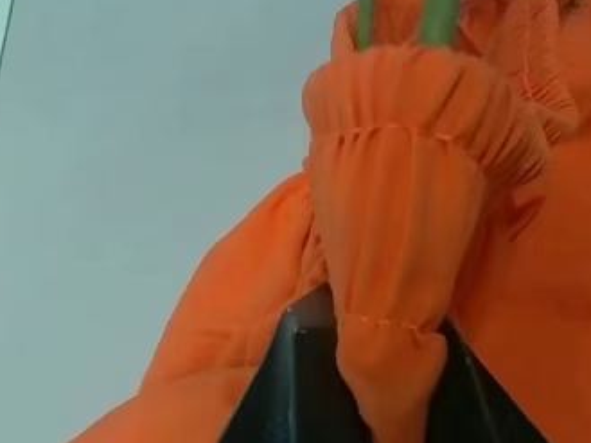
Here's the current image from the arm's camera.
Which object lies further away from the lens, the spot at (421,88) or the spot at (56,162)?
The spot at (56,162).
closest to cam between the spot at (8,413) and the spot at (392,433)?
The spot at (392,433).
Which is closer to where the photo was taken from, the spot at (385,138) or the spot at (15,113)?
The spot at (385,138).
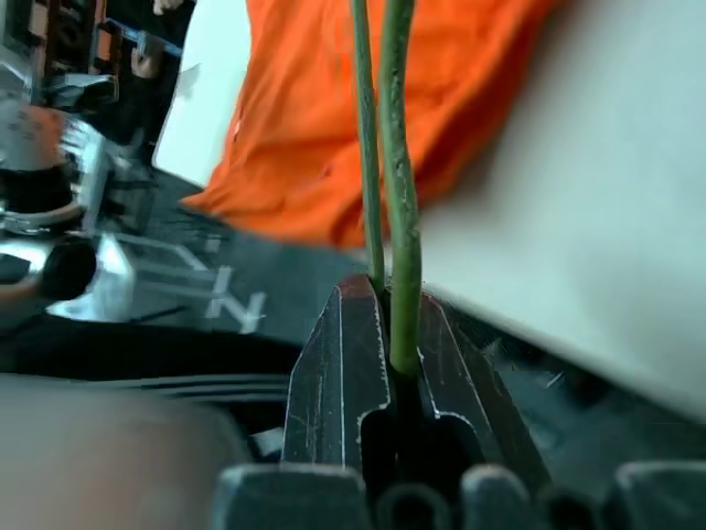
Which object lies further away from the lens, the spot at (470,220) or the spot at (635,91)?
The spot at (470,220).
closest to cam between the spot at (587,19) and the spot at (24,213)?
The spot at (587,19).
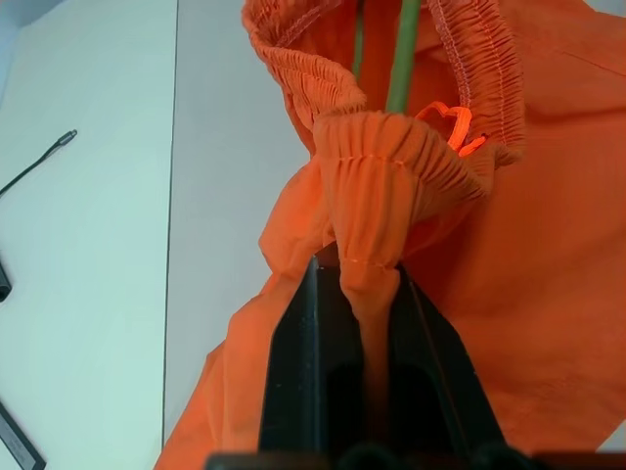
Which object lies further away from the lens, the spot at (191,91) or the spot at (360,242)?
The spot at (191,91).
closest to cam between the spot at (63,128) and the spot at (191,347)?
The spot at (191,347).
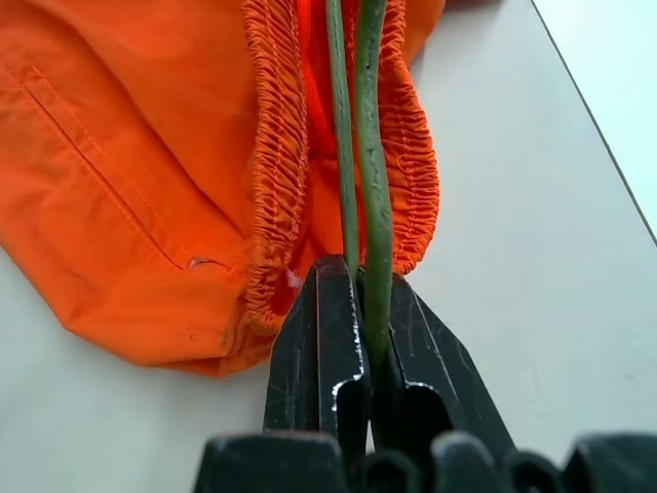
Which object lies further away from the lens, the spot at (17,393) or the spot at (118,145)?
The spot at (118,145).
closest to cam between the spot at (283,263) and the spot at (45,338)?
The spot at (283,263).
